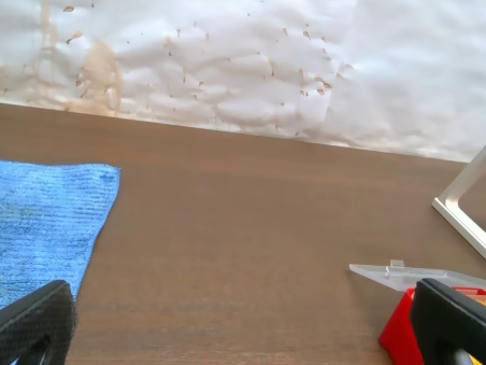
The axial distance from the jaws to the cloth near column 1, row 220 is 19 centimeters.
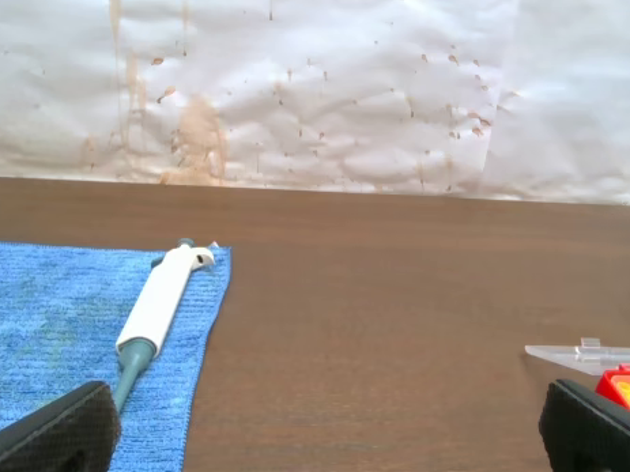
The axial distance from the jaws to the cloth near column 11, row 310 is 21 centimeters.
